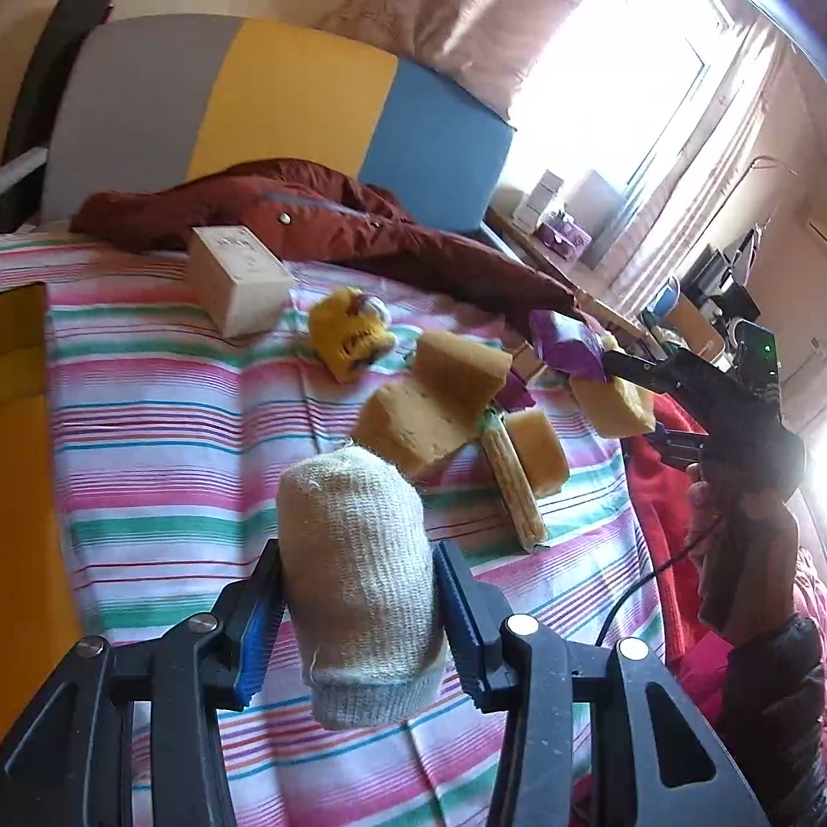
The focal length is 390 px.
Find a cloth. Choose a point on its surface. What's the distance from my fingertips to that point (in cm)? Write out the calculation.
Where the fingertips would meet: pixel (360, 546), depth ≈ 13.1 cm
Cloth: pixel (357, 561), depth ≈ 8.9 cm
Ahead = object depth - fingertip depth = 8.9 - 13.1 = -4.2 cm
Right of the fingertips ≈ -0.1 cm
Down from the fingertips ≈ -0.7 cm
Distance = √(ahead² + right² + down²) = √((-4.2)² + (-0.1)² + (-0.7)²) = 4.3 cm
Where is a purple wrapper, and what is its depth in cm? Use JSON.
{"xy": [565, 343], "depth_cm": 23.1}
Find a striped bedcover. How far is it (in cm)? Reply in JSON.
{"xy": [177, 426], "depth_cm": 21.6}
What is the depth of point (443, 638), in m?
0.096
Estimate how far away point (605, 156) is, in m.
0.992
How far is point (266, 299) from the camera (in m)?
0.269
